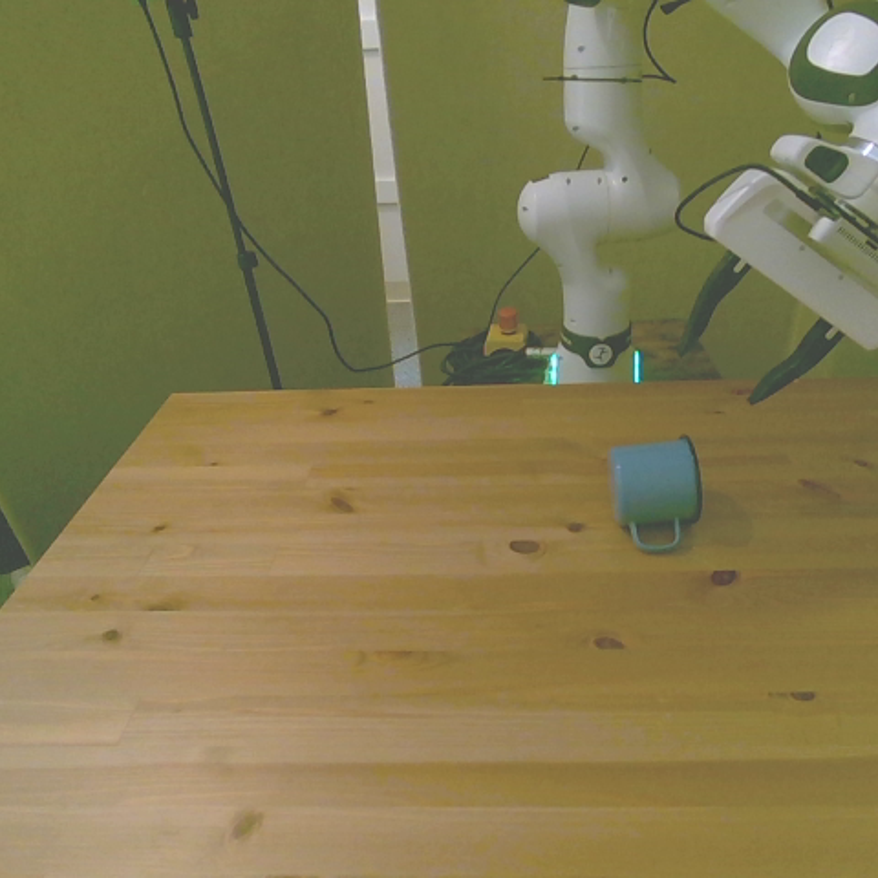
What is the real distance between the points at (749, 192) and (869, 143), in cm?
10.1
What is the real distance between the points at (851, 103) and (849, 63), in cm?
3.0
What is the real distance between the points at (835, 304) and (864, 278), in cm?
3.1
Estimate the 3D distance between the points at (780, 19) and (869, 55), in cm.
21.0
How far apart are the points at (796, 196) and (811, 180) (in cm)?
1.7
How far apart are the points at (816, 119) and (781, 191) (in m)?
0.104
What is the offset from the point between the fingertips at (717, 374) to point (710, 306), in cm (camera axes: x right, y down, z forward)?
-1.8, -5.7, -3.8
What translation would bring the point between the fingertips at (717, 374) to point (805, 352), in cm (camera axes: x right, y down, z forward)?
7.2, -1.8, -2.6
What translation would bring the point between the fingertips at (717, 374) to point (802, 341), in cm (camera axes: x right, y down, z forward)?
7.0, -2.8, -2.3
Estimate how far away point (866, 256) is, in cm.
61.3
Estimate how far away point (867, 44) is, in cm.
56.9
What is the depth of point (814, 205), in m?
0.591
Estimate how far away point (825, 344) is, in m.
0.653
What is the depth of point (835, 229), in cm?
60.4
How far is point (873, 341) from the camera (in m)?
0.642
